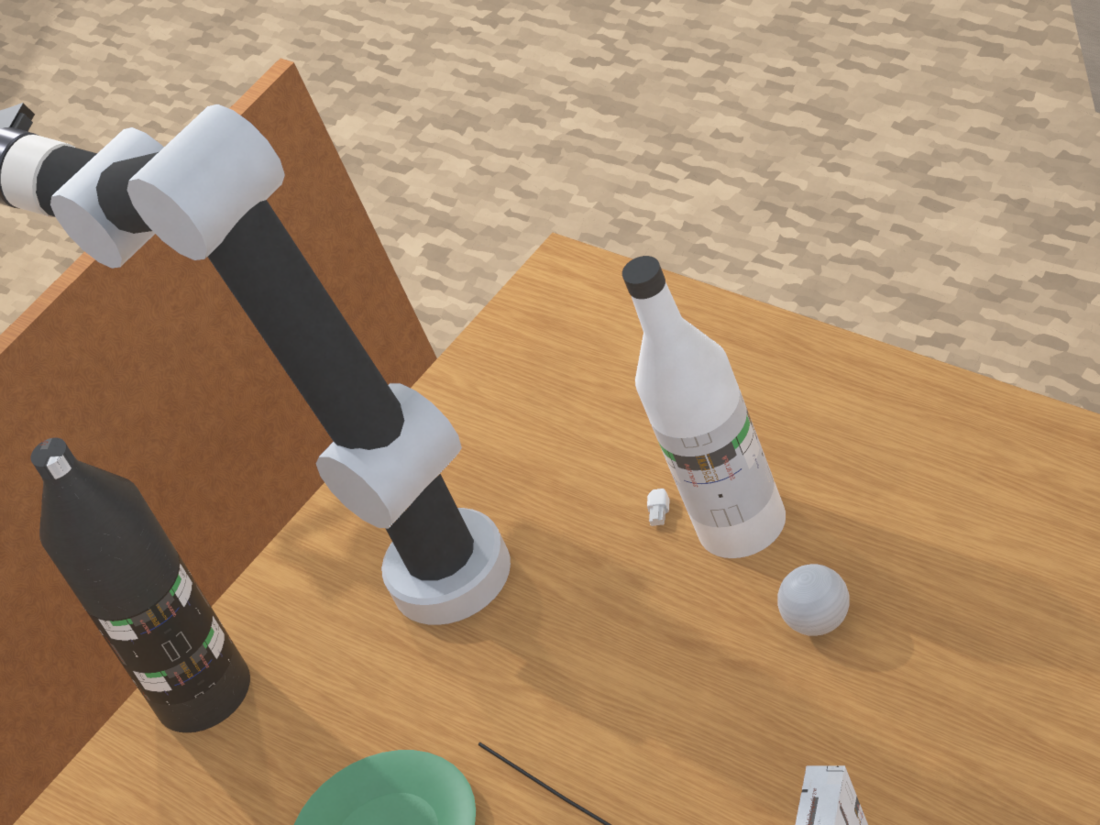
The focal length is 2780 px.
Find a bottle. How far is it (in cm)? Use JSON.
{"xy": [137, 591], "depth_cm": 223.2}
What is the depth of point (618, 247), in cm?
363.7
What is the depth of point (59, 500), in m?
2.182
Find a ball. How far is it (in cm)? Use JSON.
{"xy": [813, 599], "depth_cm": 217.7}
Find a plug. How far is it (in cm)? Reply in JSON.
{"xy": [657, 506], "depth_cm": 235.0}
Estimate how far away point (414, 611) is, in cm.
234.3
